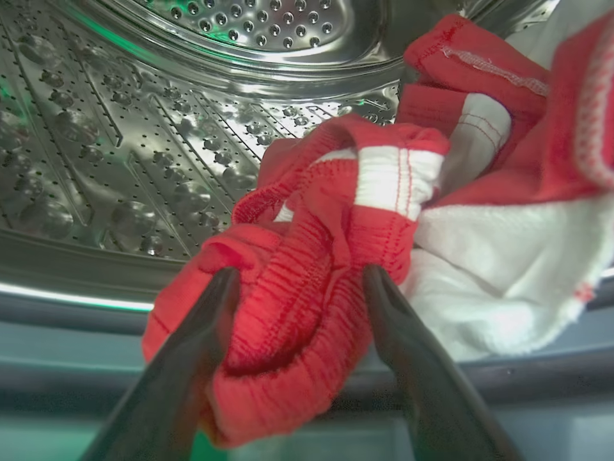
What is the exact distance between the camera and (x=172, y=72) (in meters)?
0.304

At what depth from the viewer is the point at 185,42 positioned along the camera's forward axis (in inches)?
11.99

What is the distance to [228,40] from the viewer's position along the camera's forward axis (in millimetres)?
309

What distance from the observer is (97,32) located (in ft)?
0.920

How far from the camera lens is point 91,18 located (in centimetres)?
27.6

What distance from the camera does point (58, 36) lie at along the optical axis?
0.862 ft

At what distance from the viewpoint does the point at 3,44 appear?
228mm

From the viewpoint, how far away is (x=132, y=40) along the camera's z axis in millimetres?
292
